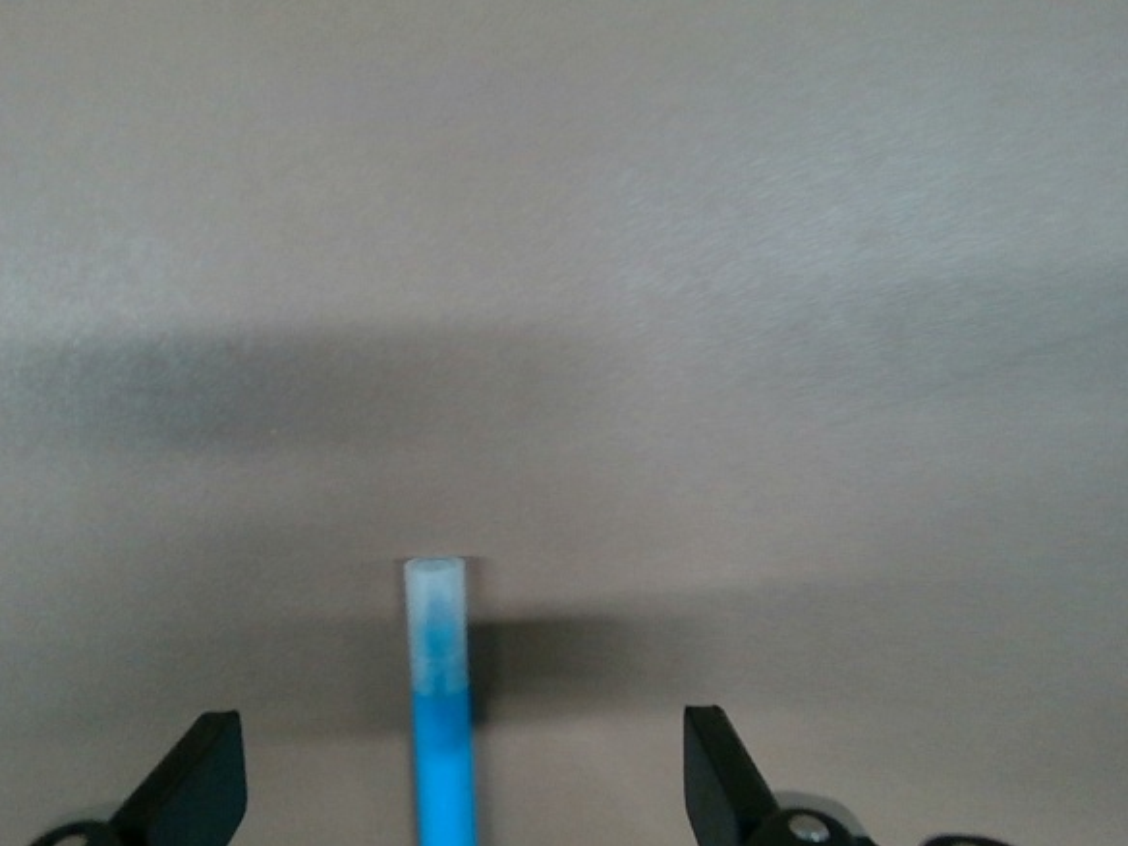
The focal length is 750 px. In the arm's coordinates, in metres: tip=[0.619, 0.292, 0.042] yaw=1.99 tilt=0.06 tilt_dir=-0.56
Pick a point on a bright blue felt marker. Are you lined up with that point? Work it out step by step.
Bright blue felt marker: pixel (435, 580)
Going straight down, the gripper lands at: (482, 640)
Error right in the image ≈ -0.012 m
Error up in the image ≈ 0.018 m
Image right, in the arm's axes = (cos(yaw), sin(yaw)) = (cos(1.99), sin(1.99)) = (-0.407, 0.913)
Image up, in the arm's axes = (-sin(yaw), cos(yaw)) = (-0.913, -0.407)
Move = error right · image right + error up · image up = -0.012 · (-0.407, 0.913) + 0.018 · (-0.913, -0.407) = (-0.012, -0.018) m
New position = tip + move = (0.619, 0.292) + (-0.012, -0.018) = (0.607, 0.274) m
Length of the move = √((-0.012)² + (-0.018)²) = 0.022 m
Lined up (within 0.02 m)? 0.022 ≥ 0.02, so no
